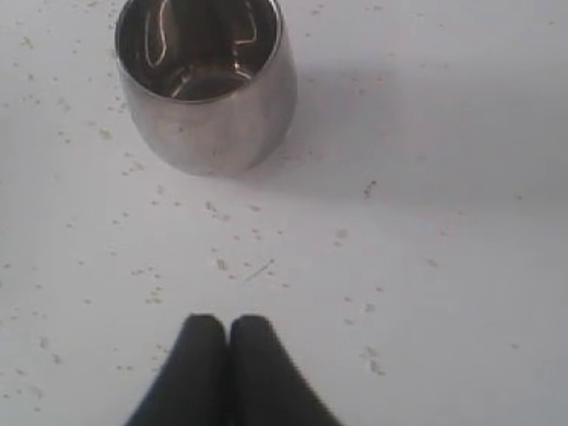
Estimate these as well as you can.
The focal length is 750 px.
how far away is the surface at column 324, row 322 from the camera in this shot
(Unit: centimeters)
Looks like 32.7 centimeters.
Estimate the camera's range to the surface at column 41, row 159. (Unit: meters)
About 0.364 meters from the camera.
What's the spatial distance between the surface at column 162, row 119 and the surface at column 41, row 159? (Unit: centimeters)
It comes to 9.4 centimeters.
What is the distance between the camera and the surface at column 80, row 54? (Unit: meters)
Roughly 0.391 meters.
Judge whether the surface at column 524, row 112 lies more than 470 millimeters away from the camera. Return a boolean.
False
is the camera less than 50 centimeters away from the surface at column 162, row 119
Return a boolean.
True
